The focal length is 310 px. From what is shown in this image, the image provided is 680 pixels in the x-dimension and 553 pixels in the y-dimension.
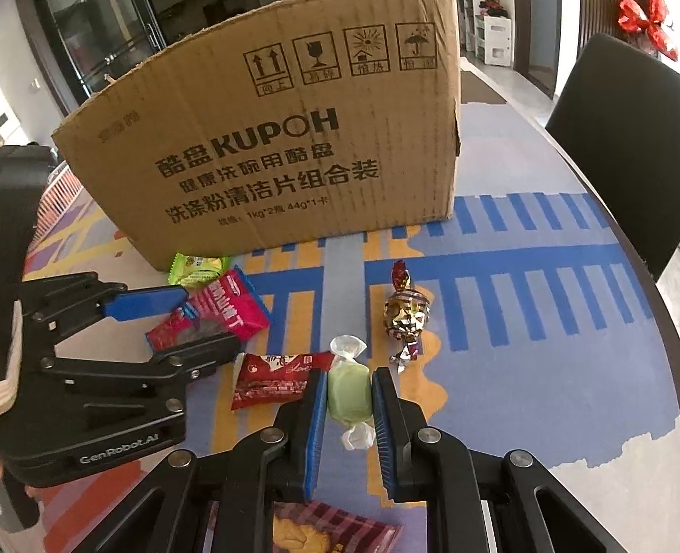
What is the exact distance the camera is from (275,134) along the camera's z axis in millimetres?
137

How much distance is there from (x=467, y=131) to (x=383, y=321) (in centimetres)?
22.5

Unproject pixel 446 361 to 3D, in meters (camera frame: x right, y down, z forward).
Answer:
(0.053, 0.042, 0.142)

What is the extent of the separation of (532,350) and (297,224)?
15.7 centimetres

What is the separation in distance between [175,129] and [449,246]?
17.2 centimetres

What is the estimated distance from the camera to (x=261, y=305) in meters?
0.180

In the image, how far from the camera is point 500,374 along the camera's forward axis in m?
0.131

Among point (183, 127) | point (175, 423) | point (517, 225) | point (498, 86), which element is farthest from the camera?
point (498, 86)

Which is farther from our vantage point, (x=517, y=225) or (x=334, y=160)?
(x=517, y=225)

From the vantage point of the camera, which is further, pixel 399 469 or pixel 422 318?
pixel 422 318

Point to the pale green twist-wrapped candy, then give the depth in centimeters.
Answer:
[349,392], 11.0 centimeters

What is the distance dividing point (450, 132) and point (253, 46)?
0.103 metres

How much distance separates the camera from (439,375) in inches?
5.48

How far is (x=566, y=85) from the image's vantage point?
426mm

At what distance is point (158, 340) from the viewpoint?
0.555 ft

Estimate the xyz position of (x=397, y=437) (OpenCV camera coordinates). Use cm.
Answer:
(1.6, 4.4, 7.5)

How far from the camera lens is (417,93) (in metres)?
0.120

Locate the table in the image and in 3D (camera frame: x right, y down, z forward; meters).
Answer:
[568,400], at (0.114, 0.060, 0.113)

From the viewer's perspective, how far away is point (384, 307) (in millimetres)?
156
